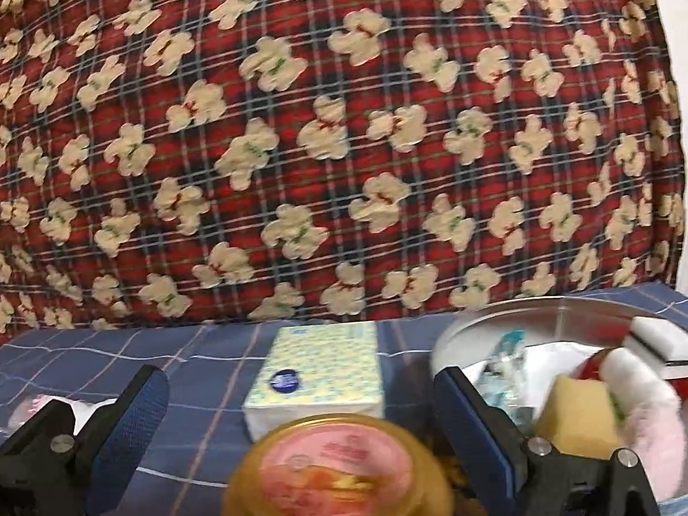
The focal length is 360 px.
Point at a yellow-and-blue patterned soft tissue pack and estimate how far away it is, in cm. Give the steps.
Pixel: (318, 369)
Endpoints: (251, 387), (378, 363)
Size in pixels = sqrt((378 - 251)^2 + (387 - 363)^2) = 129 px
Real size: about 9.4 cm
Distance from the camera = focal length * real size / size in pixels = 360 * 9.4 / 129 = 26.2 cm
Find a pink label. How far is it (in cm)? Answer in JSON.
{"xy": [328, 474], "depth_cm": 15.4}
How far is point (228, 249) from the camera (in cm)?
43.9
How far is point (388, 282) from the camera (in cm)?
45.7
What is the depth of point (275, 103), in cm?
38.1
